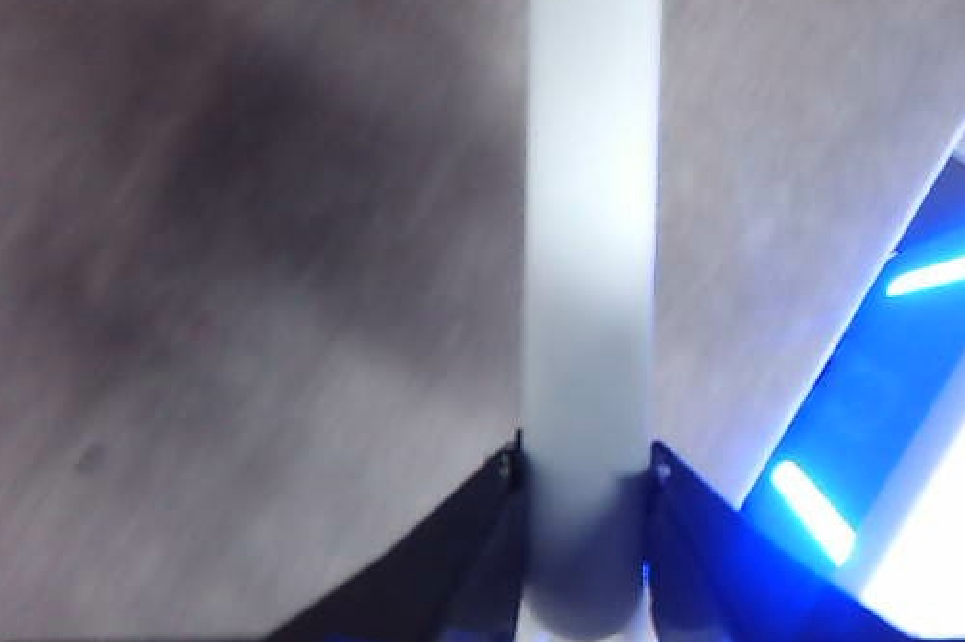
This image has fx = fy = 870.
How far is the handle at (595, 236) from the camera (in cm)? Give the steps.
Real span ~ 1.6 cm
Opposite edges: (526, 234), (655, 238)
Span in the image = sqrt((655 - 526)**2 + (238 - 234)**2) = 129 px
Distance = focal length * real span / span in the image = 870 * 1.6 / 129 = 10.8 cm
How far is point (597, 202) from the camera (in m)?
0.108
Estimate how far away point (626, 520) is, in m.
0.117
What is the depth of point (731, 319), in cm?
23.4
